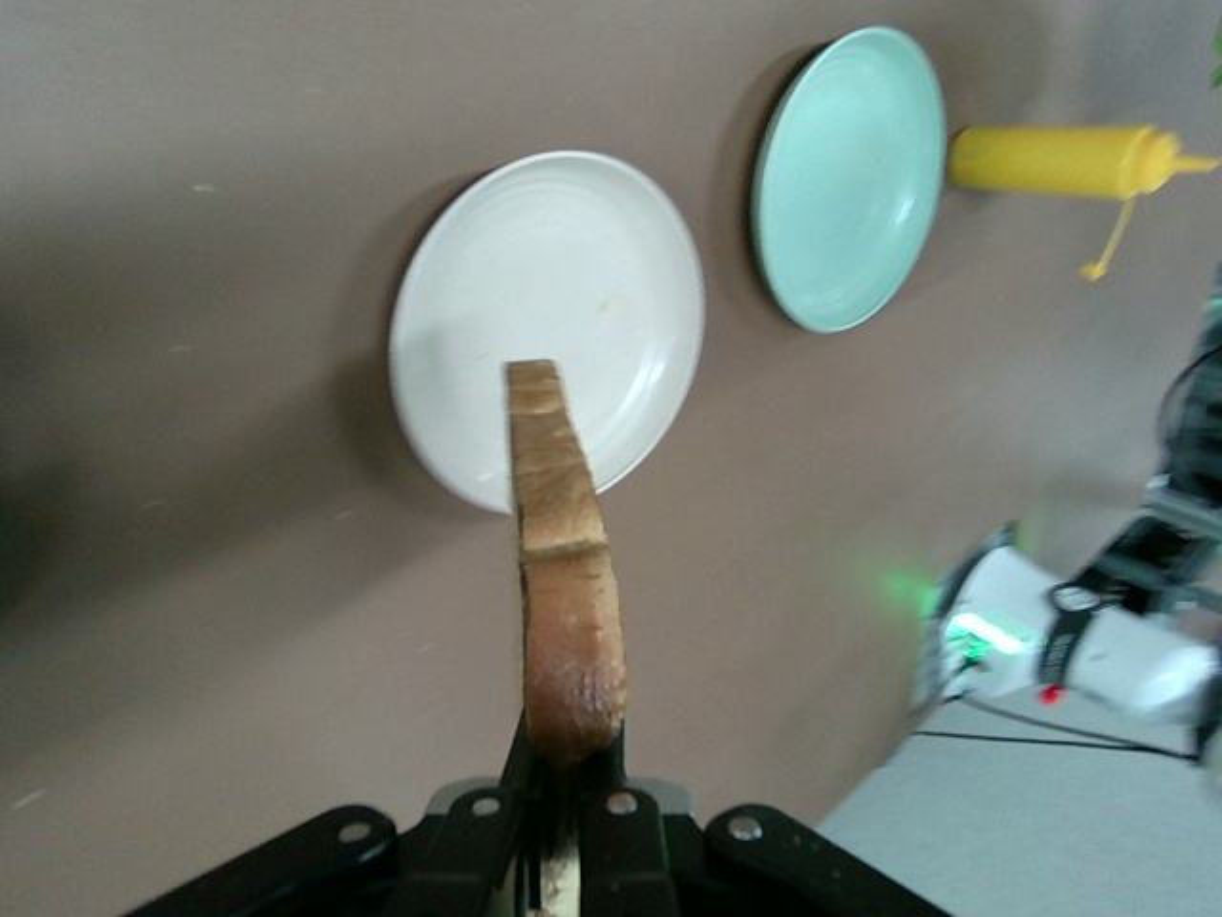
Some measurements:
A gripper closing on the slice at pixel (566, 581) needs an opening of about 0.7 in.
Between the slice at pixel (566, 581) and the beige plate at pixel (575, 285), the greater distance from the camera belongs to the beige plate.
